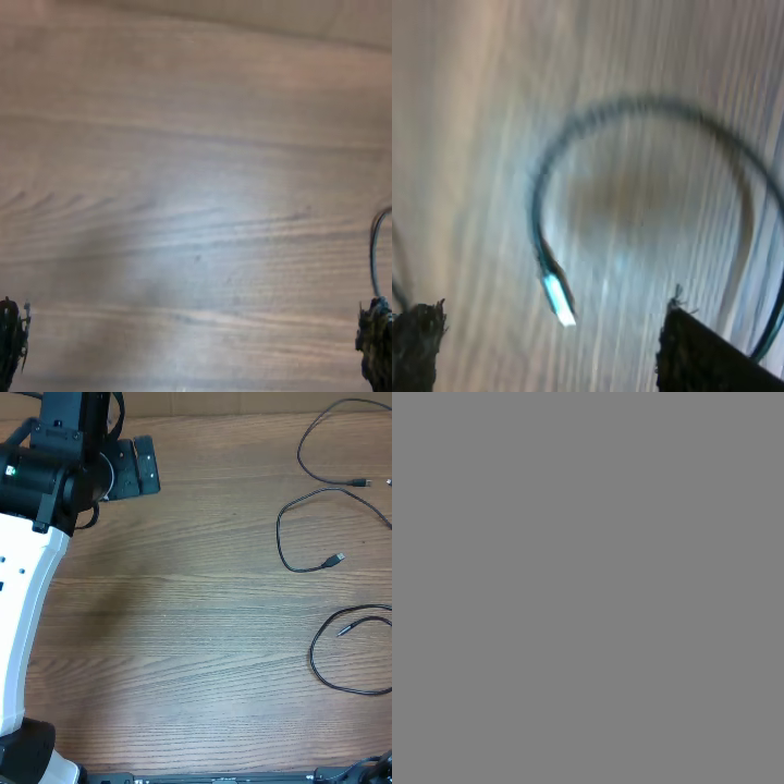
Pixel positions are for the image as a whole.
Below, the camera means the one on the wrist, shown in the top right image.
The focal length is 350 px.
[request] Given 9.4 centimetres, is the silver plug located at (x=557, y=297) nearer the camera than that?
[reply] Nope
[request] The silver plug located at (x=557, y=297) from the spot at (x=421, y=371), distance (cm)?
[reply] 11.1
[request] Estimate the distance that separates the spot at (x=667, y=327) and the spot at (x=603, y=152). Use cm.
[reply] 9.6
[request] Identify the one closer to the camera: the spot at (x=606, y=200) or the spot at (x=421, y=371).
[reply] spot at (x=421, y=371)
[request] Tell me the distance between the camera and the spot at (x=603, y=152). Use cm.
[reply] 17.1
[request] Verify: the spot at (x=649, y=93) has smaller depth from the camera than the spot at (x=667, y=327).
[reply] Nope
